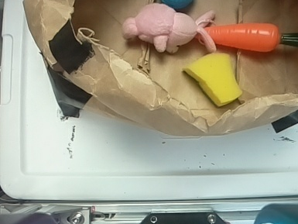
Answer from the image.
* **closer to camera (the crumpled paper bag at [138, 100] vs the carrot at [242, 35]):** crumpled paper bag
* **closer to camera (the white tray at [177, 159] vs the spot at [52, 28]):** spot at [52, 28]
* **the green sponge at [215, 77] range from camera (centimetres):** 26.8
